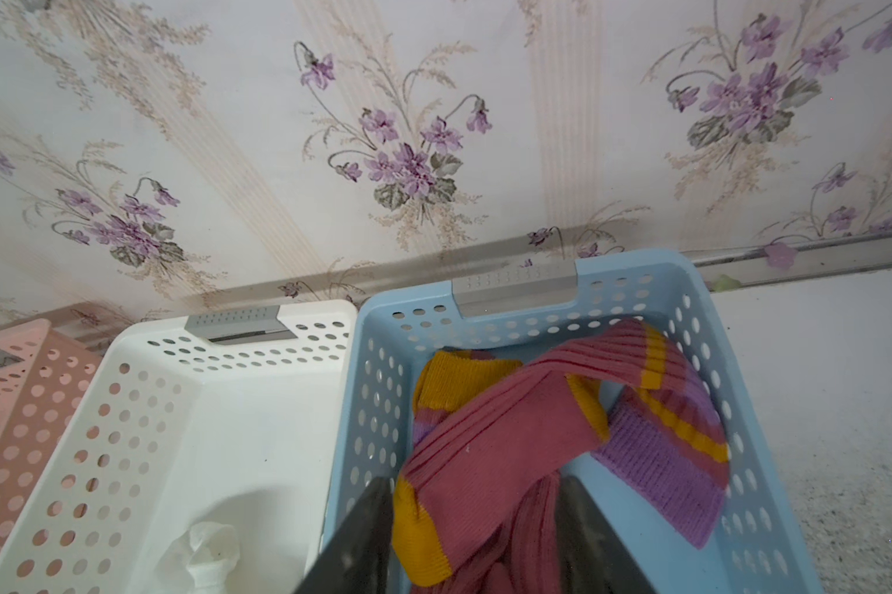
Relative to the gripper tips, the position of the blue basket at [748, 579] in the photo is lower.
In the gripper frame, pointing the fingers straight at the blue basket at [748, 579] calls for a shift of 14 cm right and 12 cm down.
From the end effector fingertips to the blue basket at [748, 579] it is 19 cm.
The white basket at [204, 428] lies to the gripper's left.
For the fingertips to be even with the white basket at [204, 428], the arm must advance 18 cm.
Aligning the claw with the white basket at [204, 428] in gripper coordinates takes 23 cm left and 18 cm down.
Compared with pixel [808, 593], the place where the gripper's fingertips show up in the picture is higher.
